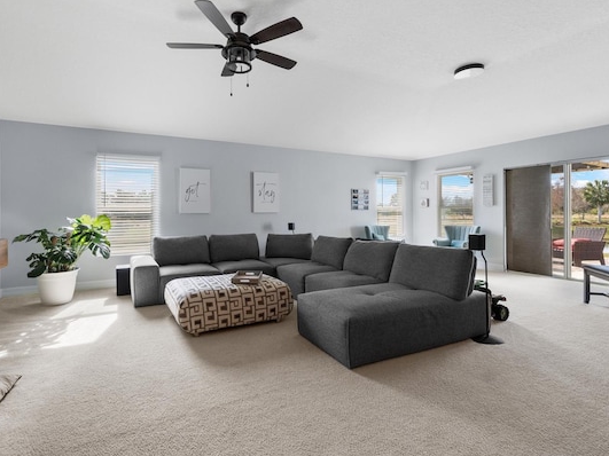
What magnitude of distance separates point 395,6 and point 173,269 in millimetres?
3993

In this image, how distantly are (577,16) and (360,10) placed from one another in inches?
80.3

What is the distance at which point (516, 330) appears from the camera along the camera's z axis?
3403 millimetres

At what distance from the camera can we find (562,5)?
9.84 feet

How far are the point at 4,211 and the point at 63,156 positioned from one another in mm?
1137

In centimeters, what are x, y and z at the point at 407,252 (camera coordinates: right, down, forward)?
(111, 27, 360)

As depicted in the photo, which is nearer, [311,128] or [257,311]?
[257,311]

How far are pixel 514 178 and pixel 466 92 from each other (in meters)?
2.84

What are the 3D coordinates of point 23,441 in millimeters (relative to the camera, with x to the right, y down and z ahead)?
(-1476, 1121, 1604)

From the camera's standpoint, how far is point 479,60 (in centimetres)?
396

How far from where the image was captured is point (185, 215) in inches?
224

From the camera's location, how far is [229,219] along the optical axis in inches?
240

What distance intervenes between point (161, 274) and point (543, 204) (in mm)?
6812

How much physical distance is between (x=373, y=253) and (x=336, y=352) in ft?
5.58

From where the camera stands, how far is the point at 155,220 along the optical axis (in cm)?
547

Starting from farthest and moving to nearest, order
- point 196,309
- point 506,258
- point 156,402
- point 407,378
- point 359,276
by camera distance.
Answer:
point 506,258, point 359,276, point 196,309, point 407,378, point 156,402

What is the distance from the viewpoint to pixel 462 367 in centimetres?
256

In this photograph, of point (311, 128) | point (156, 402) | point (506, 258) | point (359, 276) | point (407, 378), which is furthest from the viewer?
point (506, 258)

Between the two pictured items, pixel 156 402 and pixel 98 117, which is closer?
pixel 156 402

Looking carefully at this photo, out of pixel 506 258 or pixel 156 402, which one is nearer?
pixel 156 402

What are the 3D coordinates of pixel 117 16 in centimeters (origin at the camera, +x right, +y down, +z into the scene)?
(-180, -203, 291)

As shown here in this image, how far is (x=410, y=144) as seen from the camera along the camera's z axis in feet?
23.2

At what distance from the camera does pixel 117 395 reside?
204 centimetres
